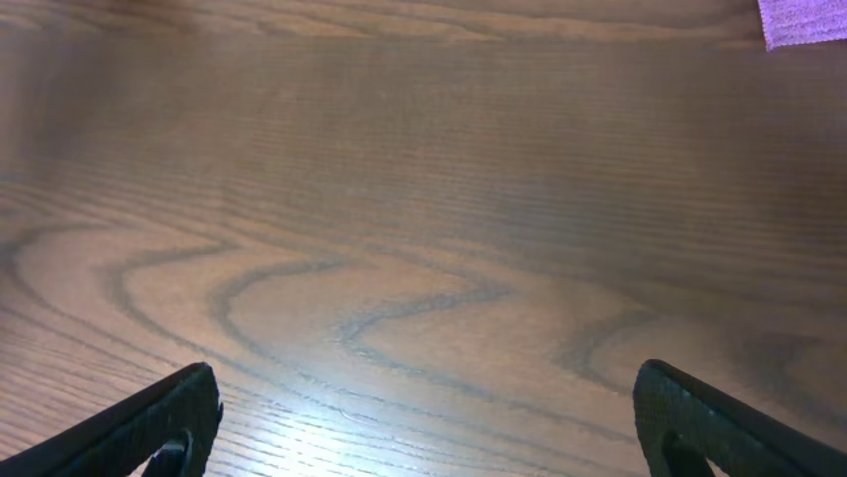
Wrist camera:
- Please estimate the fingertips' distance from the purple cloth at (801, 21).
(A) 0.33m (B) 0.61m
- (A) 0.33m
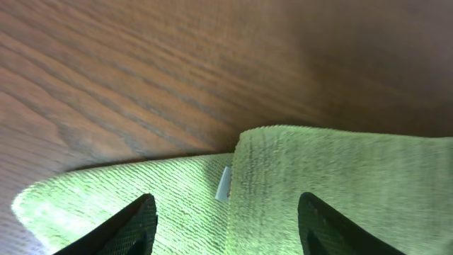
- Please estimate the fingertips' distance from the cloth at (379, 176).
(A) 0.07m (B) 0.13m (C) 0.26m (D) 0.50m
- (B) 0.13m
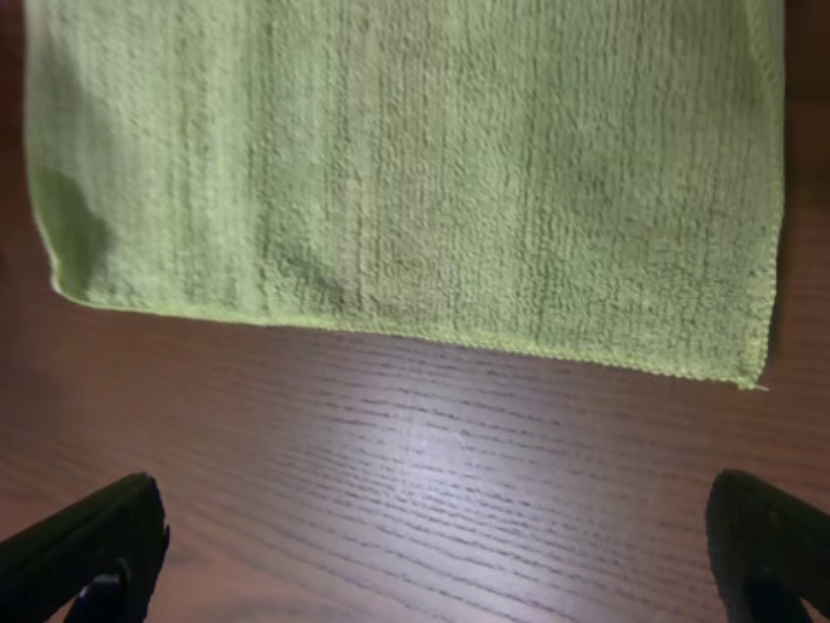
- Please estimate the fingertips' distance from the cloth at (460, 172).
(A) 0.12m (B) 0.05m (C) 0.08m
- (A) 0.12m
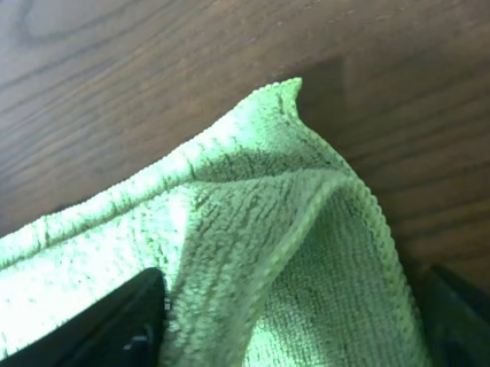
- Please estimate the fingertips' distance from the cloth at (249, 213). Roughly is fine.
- 0.02m.
